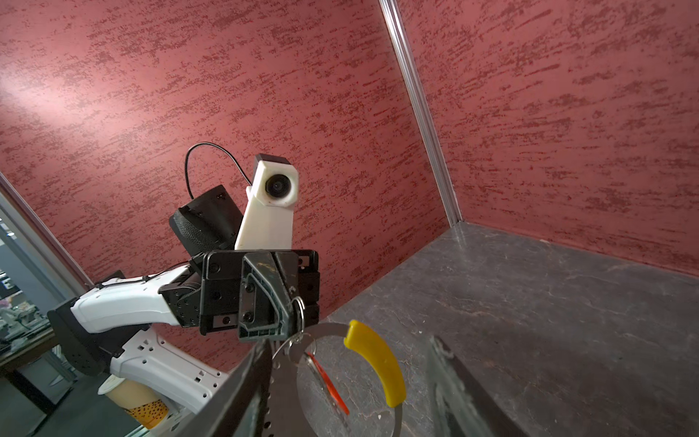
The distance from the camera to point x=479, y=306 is 54.7 cm.
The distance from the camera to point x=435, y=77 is 71.5 cm.
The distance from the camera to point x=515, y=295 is 53.2 cm.
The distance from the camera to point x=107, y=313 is 34.4 cm.
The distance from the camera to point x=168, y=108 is 59.2 cm.
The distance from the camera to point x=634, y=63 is 37.4 cm.
